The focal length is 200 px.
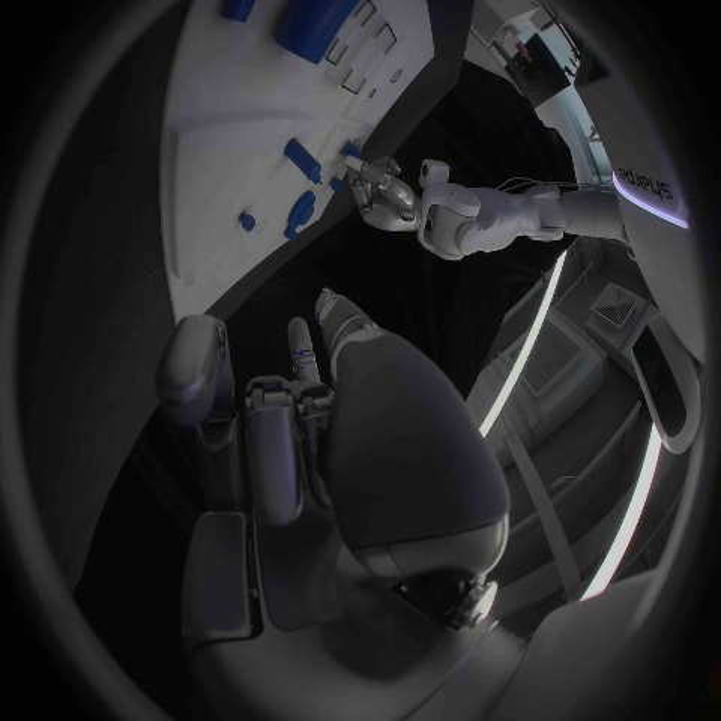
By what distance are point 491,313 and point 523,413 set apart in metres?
1.320

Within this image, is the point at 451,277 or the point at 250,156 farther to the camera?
the point at 451,277

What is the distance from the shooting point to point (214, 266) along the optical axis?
0.616 feet

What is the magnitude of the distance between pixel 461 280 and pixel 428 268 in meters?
0.195

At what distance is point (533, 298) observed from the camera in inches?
76.45

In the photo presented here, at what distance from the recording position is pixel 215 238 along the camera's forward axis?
147 millimetres

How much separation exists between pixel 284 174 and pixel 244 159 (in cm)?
7.2

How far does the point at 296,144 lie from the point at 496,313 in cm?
127.3

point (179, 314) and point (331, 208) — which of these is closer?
point (179, 314)

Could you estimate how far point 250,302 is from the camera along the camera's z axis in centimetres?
42.4

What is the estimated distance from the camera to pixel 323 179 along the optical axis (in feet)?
0.972

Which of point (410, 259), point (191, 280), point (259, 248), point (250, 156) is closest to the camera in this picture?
point (250, 156)

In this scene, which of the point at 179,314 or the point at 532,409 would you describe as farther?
the point at 532,409

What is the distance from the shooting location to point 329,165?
0.267 meters

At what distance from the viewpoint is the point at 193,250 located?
12.7 cm

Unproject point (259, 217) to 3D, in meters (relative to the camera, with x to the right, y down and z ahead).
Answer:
(-0.110, -0.132, 0.195)

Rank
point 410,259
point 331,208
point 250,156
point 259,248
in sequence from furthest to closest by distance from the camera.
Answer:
point 410,259 → point 331,208 → point 259,248 → point 250,156

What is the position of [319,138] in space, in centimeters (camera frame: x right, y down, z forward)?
(-4.4, -22.0, 19.1)

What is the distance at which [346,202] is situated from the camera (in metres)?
0.567

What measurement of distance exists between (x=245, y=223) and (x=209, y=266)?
2.41 inches

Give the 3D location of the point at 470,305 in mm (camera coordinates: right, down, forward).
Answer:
(587, -221, 914)

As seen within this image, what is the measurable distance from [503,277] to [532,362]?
1.441 m

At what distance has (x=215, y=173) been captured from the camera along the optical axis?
0.319 ft
